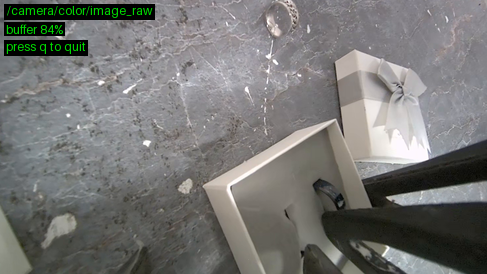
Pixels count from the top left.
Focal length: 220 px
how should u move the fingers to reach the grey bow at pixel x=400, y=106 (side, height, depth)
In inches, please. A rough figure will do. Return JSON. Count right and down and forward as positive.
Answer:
{"right_in": 5, "down_in": -1, "forward_in": 4}
